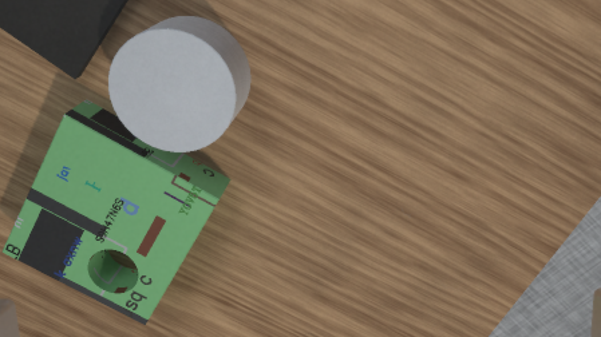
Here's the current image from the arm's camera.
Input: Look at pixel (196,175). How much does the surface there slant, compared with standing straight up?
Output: 0 deg
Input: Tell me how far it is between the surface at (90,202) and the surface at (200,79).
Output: 74 mm
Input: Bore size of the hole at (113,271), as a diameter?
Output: 21 mm
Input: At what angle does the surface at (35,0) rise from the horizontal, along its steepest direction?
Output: 0 deg
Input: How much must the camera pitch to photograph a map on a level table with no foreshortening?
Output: 26 deg
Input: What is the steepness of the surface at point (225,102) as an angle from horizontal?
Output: 0 deg
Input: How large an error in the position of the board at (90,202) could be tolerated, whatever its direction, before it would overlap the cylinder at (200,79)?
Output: 9 mm
